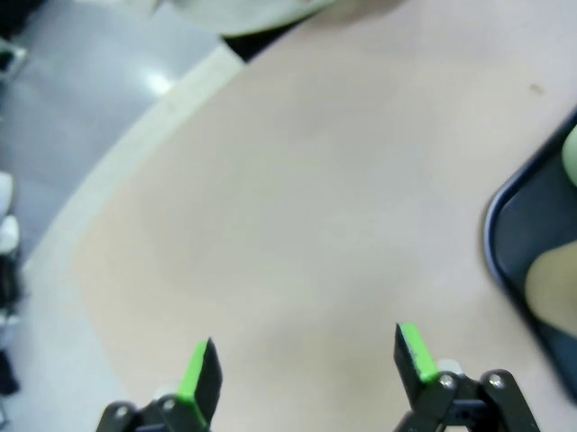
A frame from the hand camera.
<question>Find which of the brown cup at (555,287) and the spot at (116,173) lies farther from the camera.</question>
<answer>Probably the spot at (116,173).</answer>
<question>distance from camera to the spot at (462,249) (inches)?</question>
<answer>10.3 inches.</answer>
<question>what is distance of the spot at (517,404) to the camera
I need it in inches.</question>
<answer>Around 2.7 inches.</answer>
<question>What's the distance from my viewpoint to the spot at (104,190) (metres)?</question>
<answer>It's 1.546 metres away.</answer>
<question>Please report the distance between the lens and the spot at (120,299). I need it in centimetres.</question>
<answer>The camera is 37.7 centimetres from the spot at (120,299).</answer>
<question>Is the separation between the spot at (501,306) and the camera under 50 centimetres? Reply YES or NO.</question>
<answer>YES.</answer>
